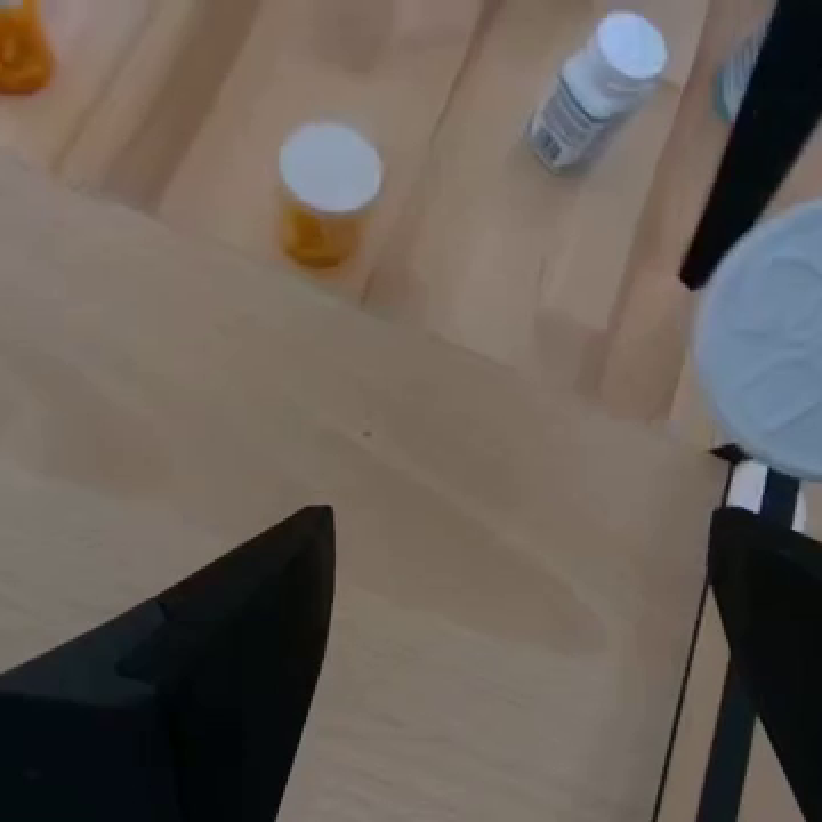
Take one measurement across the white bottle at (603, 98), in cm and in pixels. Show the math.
Real span: about 4.3 cm
Edges: (564, 65), (627, 118)
Span in the image = sqrt((627 - 564)^2 + (118 - 65)^2) = 82 px
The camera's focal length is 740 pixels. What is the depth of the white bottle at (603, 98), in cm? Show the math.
Depth = focal length * real span / span in the image = 740 * 4.3 / 82 = 38.8 cm
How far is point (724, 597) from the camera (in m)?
0.10
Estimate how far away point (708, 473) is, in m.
0.25
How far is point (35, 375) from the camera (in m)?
0.20
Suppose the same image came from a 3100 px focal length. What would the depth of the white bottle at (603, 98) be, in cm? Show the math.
Depth = focal length * real span / span in the image = 3100 * 4.3 / 82 = 162.6 cm
